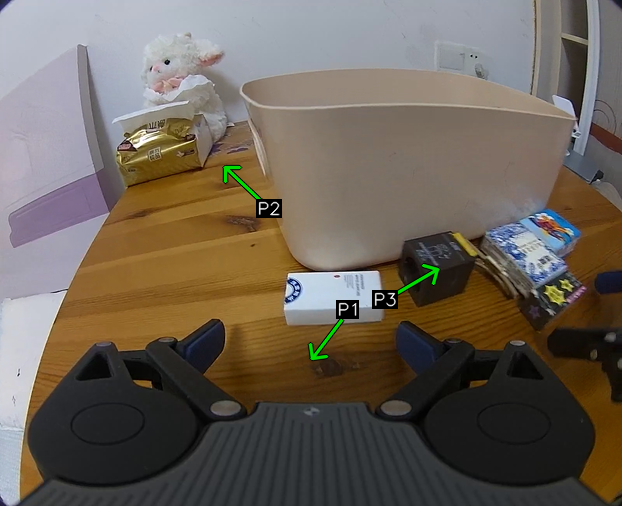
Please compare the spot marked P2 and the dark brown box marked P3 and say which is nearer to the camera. The dark brown box marked P3
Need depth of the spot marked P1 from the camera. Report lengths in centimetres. ~16.0 centimetres
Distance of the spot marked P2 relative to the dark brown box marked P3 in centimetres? ~31.8 centimetres
